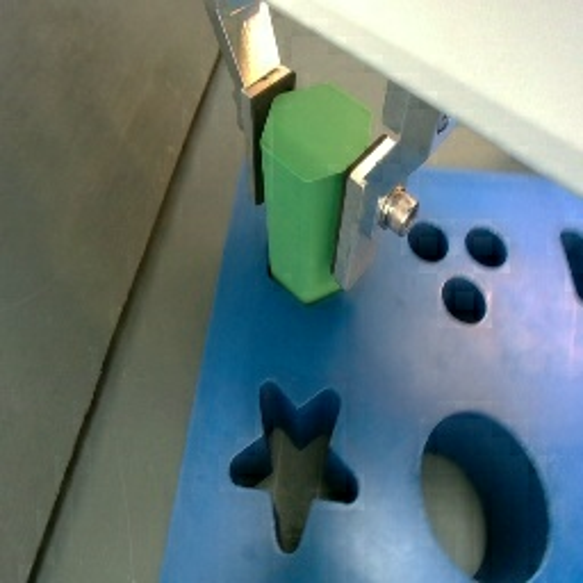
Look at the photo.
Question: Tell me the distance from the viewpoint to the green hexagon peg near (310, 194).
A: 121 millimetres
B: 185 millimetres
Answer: A

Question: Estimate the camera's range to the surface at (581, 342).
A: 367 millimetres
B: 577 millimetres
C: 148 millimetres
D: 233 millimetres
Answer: C

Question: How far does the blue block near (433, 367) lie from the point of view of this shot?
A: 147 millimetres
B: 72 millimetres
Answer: A

